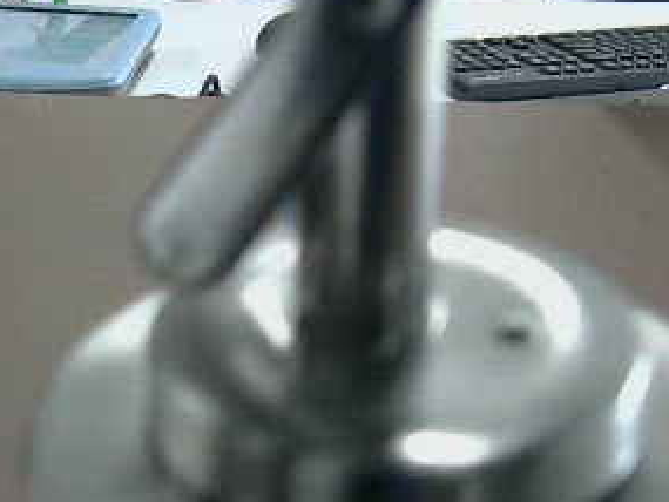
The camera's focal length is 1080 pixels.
closer to camera: the surface at x=120, y=69 or the surface at x=578, y=52?
1: the surface at x=578, y=52 2: the surface at x=120, y=69
Answer: 2: the surface at x=120, y=69
whats closer to the camera the surface at x=3, y=397 or the surface at x=534, y=453
1: the surface at x=534, y=453 2: the surface at x=3, y=397
Answer: 1: the surface at x=534, y=453
distance camera the surface at x=24, y=334
1: 89 cm 2: 40 cm 3: 26 cm 4: 59 cm
Answer: 2: 40 cm
